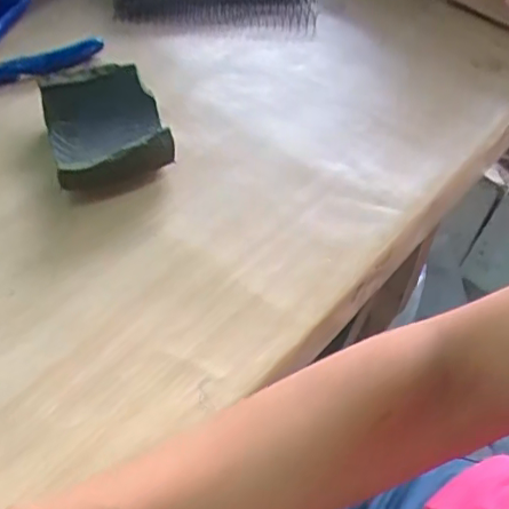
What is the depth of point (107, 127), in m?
0.40
